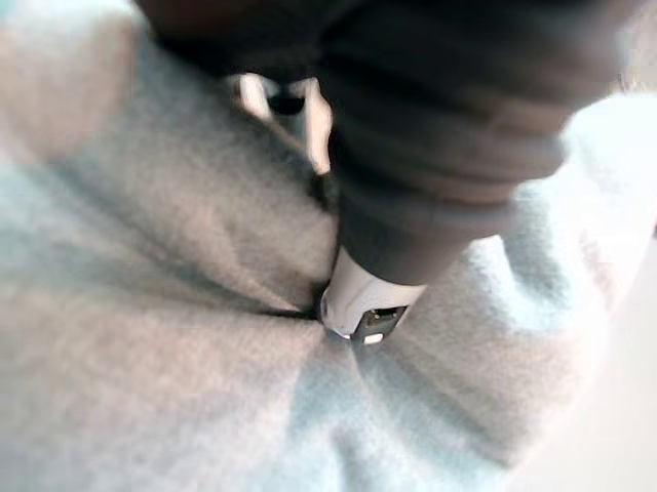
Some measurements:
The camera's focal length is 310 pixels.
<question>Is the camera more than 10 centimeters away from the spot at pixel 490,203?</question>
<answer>No</answer>
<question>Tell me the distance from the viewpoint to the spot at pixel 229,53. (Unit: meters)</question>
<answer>About 0.070 meters from the camera.</answer>
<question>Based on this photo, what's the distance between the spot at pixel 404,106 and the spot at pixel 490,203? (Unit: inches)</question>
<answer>roughly 1.1 inches</answer>
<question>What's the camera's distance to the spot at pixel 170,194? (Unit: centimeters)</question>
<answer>Estimated at 7.8 centimeters.</answer>
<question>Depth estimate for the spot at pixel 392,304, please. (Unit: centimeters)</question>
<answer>7.4 centimeters.</answer>
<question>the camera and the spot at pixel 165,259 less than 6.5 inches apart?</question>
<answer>Yes</answer>
